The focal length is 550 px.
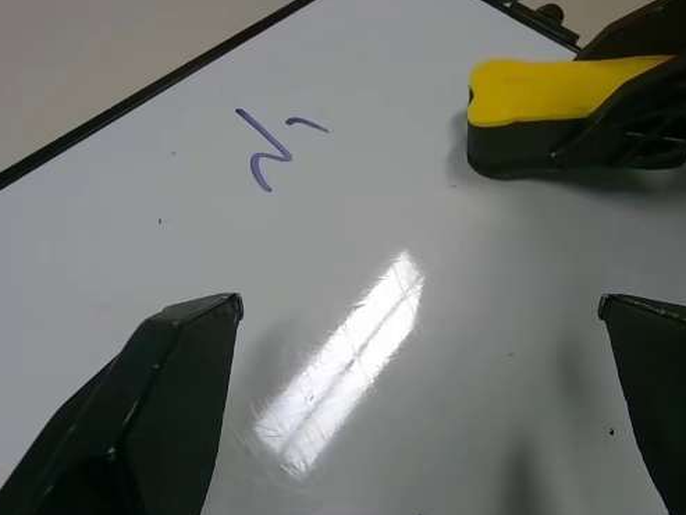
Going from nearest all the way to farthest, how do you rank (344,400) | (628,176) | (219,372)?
(219,372) < (344,400) < (628,176)

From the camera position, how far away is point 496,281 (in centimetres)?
15.6

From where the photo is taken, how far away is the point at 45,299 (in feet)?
0.436

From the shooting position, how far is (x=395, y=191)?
0.562ft

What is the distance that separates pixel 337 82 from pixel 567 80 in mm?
77

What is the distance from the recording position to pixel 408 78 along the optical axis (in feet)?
0.660

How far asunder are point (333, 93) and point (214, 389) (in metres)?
0.129

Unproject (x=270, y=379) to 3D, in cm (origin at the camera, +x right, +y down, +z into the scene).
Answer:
(-1.7, 2.9, 13.0)

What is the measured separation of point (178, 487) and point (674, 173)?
7.60 inches

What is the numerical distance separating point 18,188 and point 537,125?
14.4cm

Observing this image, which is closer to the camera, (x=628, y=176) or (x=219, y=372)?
(x=219, y=372)

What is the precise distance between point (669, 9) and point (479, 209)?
0.265 feet

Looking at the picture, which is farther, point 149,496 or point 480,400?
point 480,400

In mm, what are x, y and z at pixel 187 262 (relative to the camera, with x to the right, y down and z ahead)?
(-40, 1, 145)

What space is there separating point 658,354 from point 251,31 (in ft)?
0.579

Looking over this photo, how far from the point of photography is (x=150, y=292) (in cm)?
13.8

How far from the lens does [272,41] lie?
0.201m

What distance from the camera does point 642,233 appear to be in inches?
6.84

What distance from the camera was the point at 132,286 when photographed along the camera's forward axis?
0.455 ft

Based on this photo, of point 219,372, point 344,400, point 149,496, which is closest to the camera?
point 149,496

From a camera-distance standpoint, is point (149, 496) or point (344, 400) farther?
point (344, 400)

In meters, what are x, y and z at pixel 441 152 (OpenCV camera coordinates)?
(0.033, -0.035, 0.184)

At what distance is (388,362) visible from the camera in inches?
5.35
